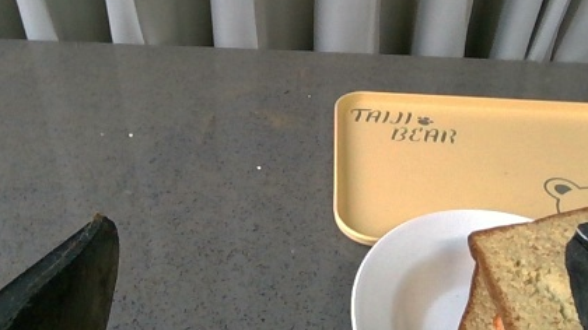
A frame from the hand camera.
Relative to the end effector, the plate at [410, 285] falls on the right.
Relative to the end effector, the yellow tray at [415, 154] falls on the right.
Along the tool axis, the plate at [410, 285] sits beyond the tool tip by 8 inches.
